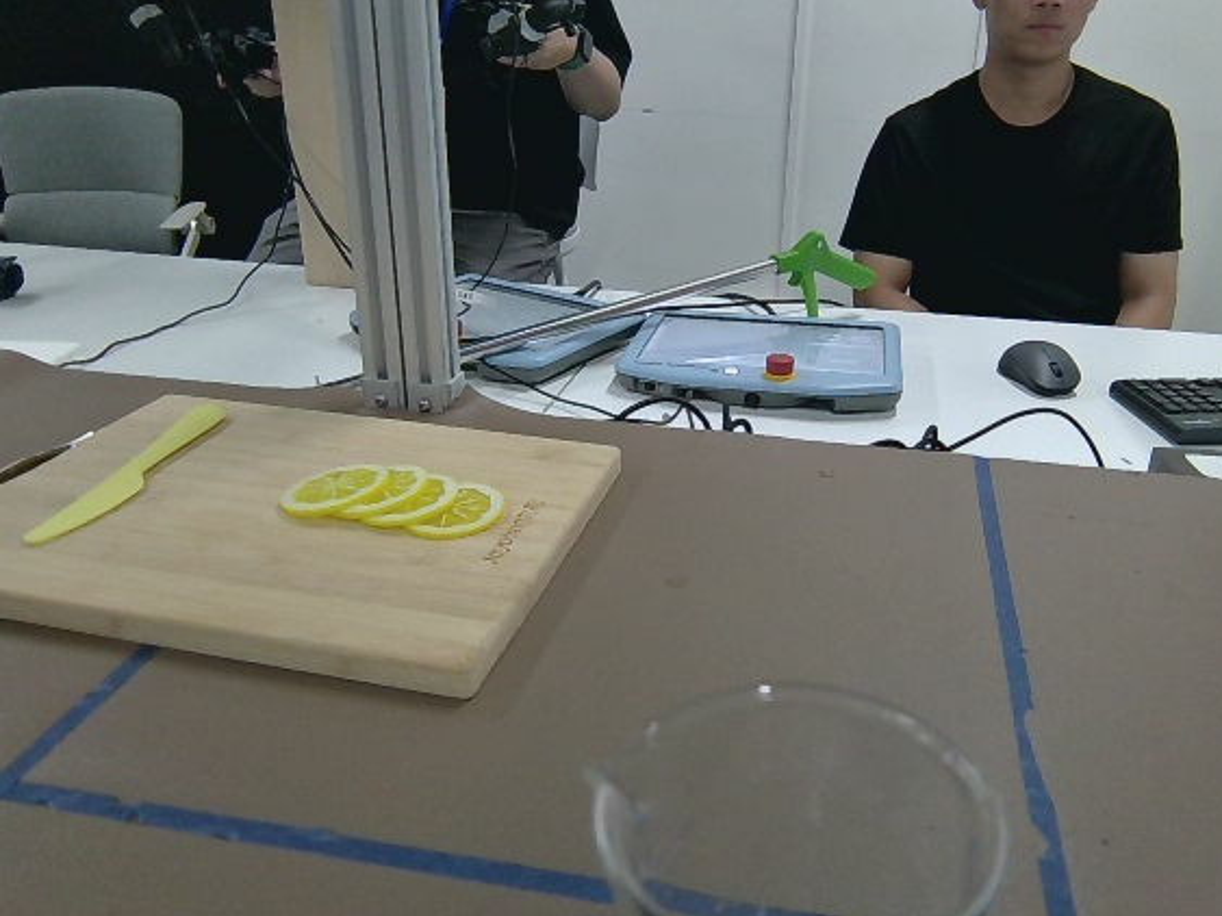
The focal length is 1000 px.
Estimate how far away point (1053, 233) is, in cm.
152.8
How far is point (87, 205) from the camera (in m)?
2.460
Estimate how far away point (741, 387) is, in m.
1.011
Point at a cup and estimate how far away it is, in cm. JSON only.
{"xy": [773, 817], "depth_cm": 16.1}
